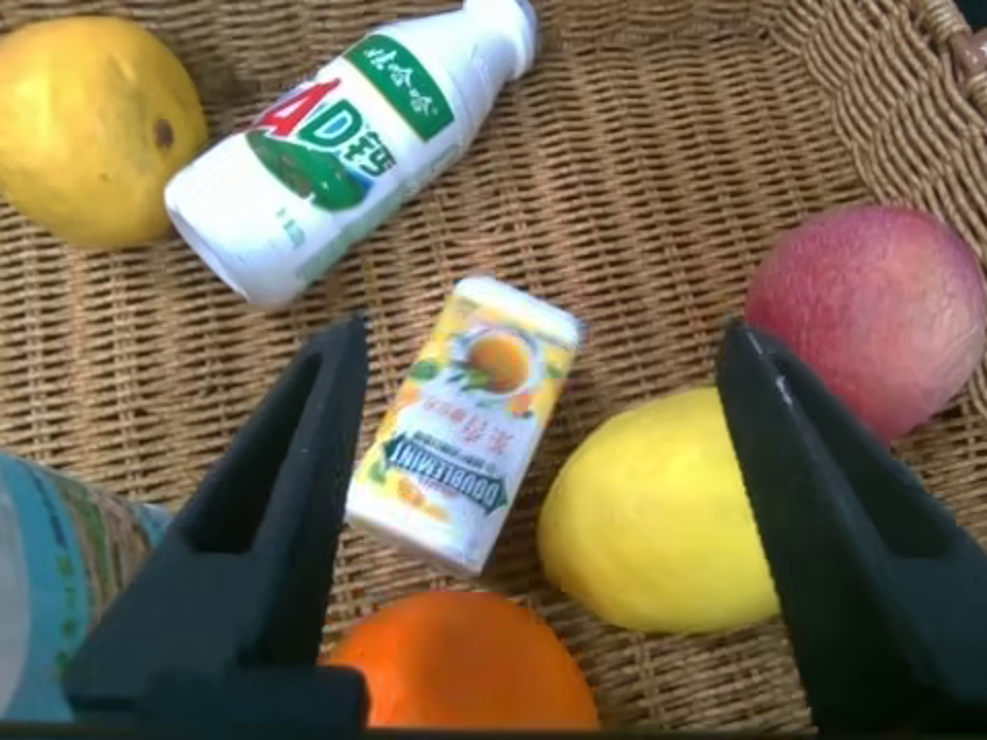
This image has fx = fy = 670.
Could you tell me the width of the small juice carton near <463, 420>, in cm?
4.0 centimetres
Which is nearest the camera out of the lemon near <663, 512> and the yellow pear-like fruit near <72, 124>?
The lemon
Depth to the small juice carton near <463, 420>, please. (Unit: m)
0.184 metres
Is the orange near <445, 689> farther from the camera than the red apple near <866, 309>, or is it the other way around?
The red apple
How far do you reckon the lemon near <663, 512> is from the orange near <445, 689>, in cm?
6.6 centimetres
